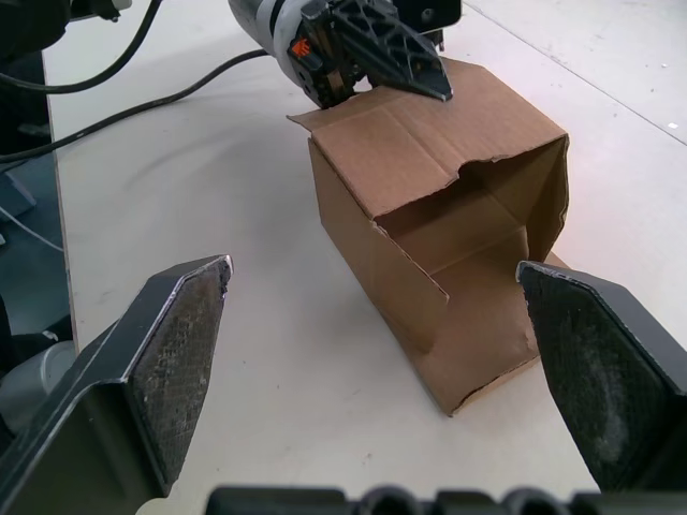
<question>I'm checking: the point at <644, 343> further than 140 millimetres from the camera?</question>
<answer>No.</answer>
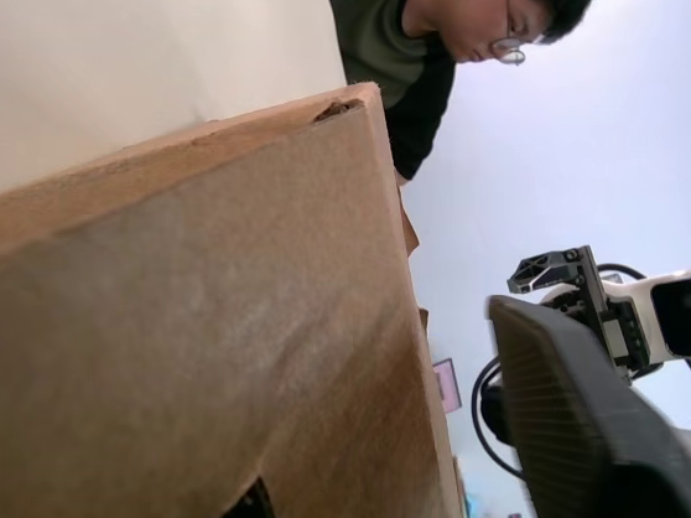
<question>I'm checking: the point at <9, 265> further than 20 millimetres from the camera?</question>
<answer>Yes.</answer>
